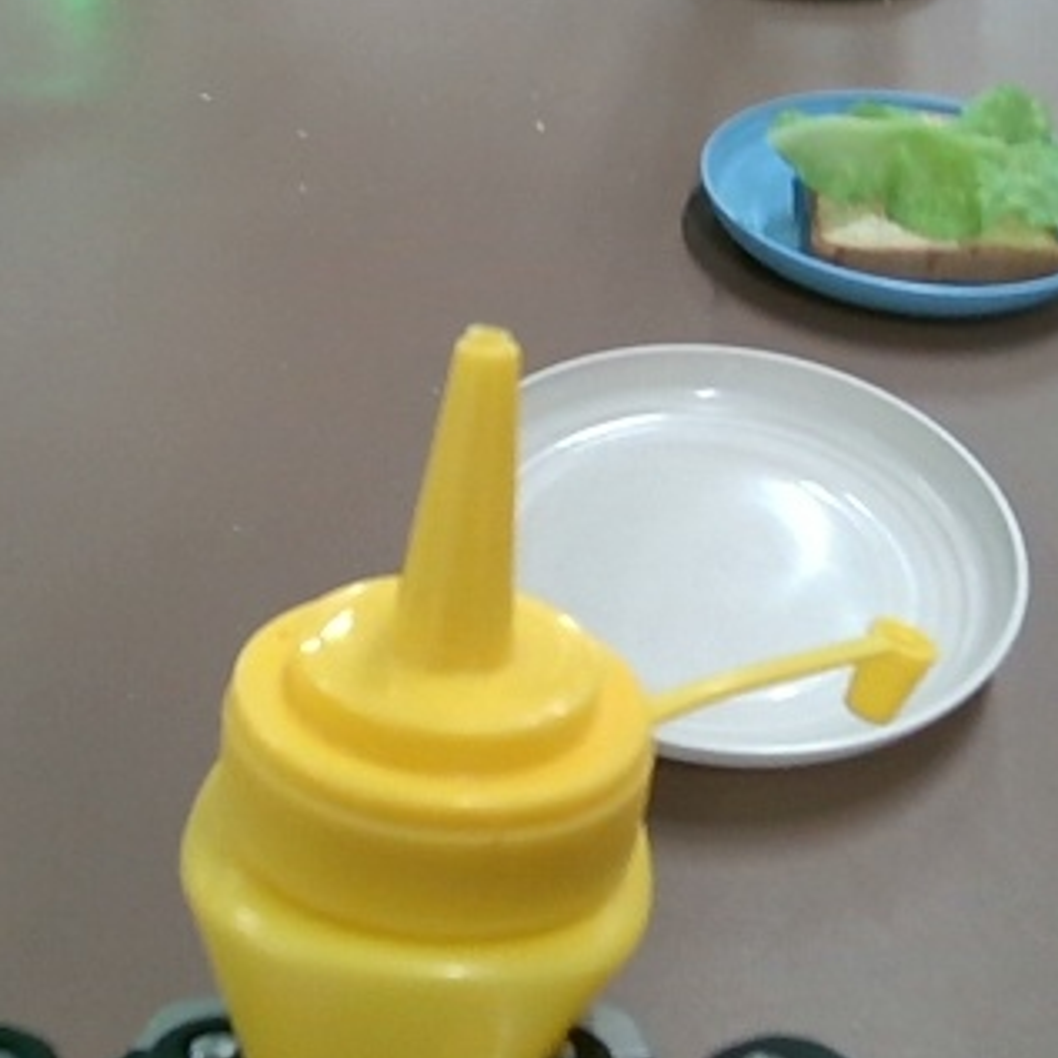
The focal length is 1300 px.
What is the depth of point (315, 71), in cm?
75.9
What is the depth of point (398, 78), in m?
0.75
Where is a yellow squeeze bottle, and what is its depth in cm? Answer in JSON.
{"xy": [415, 846], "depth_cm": 9.8}
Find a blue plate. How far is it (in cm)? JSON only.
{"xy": [742, 171], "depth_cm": 63.2}
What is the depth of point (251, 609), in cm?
43.0
